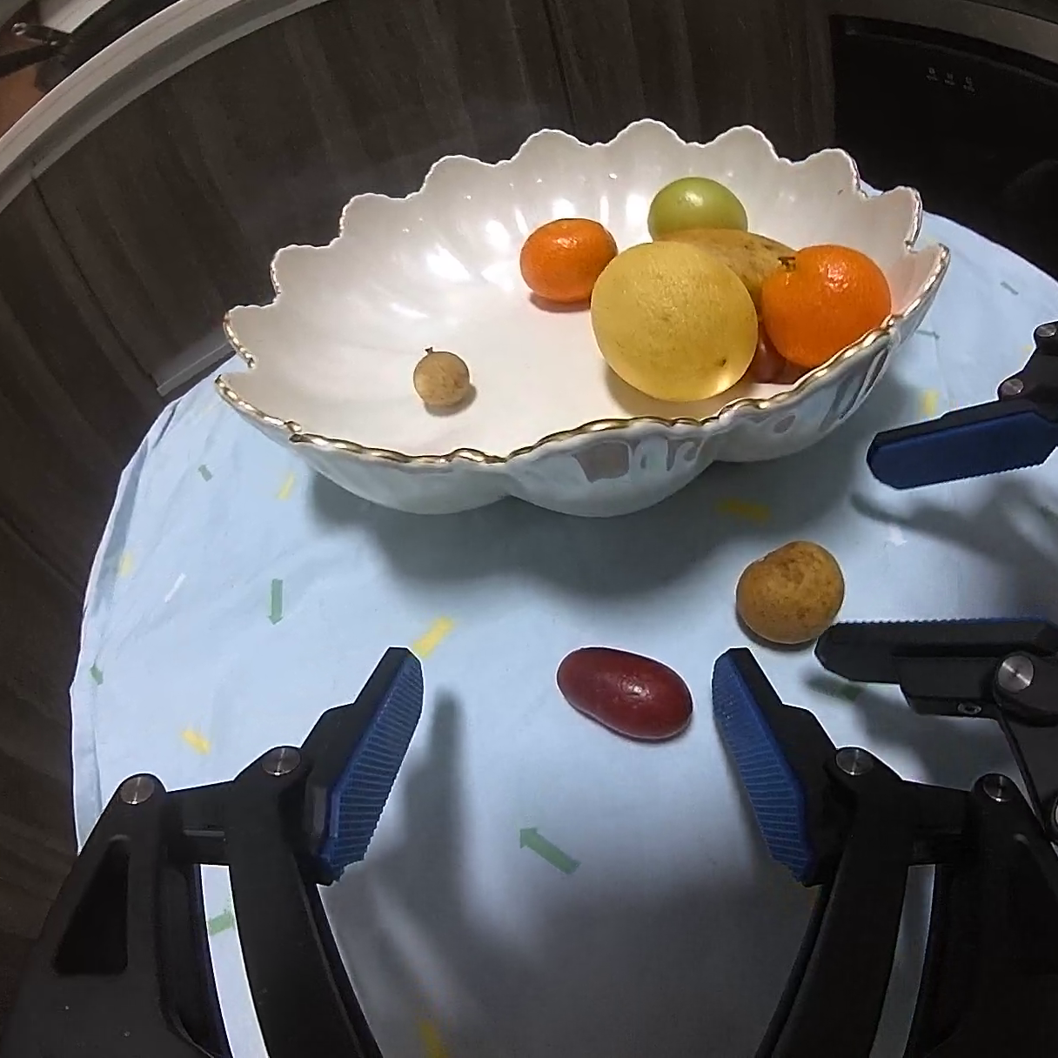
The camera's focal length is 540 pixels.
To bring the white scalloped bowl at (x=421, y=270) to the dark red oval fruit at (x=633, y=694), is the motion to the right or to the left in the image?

Right.

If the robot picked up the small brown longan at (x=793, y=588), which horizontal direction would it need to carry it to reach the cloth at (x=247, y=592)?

Left.

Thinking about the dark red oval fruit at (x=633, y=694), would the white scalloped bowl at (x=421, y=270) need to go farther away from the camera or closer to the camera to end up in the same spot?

Closer.

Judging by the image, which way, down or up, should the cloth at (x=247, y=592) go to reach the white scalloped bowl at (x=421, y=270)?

Up.

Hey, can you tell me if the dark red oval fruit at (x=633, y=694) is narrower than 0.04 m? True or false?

True.

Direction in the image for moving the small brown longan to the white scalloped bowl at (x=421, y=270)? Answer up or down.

Up.

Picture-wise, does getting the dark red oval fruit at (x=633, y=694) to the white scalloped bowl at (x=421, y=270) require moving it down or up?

Up.

